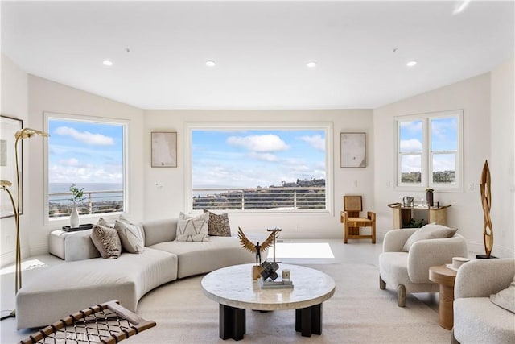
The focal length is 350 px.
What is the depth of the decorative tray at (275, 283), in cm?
281.4
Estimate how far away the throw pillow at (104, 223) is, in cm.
391.4
